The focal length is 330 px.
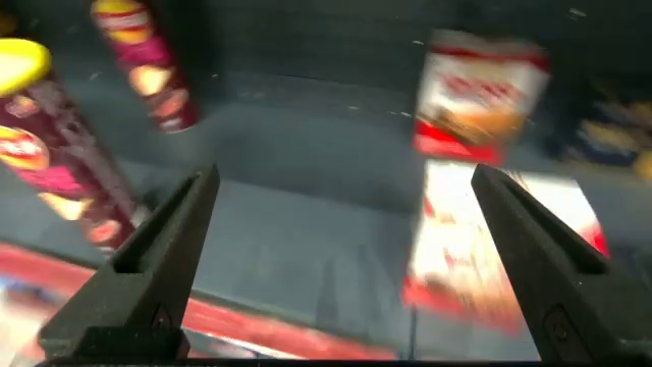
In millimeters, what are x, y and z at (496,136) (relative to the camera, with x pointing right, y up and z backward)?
(222, 62, -425)

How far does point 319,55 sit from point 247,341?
1.176 feet

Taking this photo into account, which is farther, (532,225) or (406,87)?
(406,87)

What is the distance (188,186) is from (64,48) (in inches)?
24.41

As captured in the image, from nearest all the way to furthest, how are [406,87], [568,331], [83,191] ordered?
1. [568,331]
2. [83,191]
3. [406,87]

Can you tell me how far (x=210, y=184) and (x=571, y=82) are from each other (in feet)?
1.517

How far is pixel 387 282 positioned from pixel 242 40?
0.370 m

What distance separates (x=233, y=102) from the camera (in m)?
0.506

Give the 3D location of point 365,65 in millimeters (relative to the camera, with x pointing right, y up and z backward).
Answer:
(55, 160, -446)

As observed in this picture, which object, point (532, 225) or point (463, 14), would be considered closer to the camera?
point (532, 225)

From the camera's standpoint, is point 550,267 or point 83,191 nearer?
point 550,267

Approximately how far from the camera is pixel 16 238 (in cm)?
38.8

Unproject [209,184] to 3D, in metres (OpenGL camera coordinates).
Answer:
(-0.039, 0.000, -0.111)

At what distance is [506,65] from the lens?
0.353 meters

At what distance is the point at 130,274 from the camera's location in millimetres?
74

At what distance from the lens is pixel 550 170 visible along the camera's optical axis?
40.4 cm

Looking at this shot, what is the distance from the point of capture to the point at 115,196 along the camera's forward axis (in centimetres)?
29.2

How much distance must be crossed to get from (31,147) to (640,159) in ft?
1.963

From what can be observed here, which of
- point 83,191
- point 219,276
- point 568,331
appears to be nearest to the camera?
point 568,331

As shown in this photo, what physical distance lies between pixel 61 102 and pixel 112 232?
136mm

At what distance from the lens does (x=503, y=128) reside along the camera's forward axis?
0.417 m

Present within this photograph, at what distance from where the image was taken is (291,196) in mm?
395

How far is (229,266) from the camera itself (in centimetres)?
34.5
